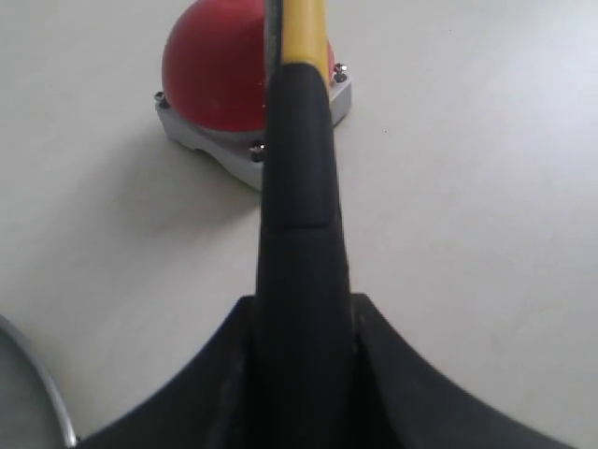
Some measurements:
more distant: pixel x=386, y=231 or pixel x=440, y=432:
Pixel x=386, y=231
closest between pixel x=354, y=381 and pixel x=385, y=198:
Pixel x=354, y=381
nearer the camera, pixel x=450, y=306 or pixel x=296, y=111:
Pixel x=296, y=111
